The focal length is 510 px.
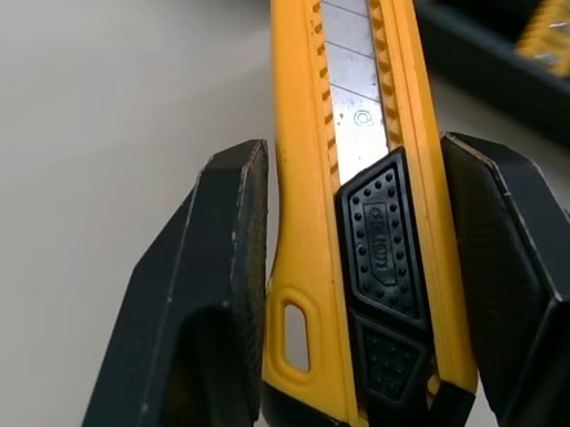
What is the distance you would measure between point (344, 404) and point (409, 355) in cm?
1.2

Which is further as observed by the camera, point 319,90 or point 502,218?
point 319,90

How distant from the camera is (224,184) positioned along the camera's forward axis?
7.9 cm

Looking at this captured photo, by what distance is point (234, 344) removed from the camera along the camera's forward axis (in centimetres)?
6.4

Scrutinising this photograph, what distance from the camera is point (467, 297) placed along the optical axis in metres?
0.078

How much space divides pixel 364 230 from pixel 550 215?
2.9cm

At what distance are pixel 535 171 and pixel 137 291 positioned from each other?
0.190 ft

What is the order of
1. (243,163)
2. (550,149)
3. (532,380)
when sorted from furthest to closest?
(550,149)
(243,163)
(532,380)

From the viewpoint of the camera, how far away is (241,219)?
72 mm

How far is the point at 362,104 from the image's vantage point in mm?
100

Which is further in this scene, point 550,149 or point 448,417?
point 550,149

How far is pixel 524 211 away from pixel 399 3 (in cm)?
6.4

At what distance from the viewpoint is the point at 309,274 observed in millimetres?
82

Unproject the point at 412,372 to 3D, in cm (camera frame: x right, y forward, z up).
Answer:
(1.9, 7.5, -2.4)

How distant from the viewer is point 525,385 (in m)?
0.063

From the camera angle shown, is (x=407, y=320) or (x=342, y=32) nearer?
(x=407, y=320)

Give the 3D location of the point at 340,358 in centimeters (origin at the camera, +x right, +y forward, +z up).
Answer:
(0.8, 7.6, -2.1)

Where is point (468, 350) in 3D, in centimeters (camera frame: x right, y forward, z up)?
(2.8, 7.7, -2.1)

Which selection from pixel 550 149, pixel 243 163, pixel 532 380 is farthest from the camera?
pixel 550 149

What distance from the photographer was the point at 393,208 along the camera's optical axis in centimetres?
8.6

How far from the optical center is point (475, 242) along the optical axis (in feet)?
0.247
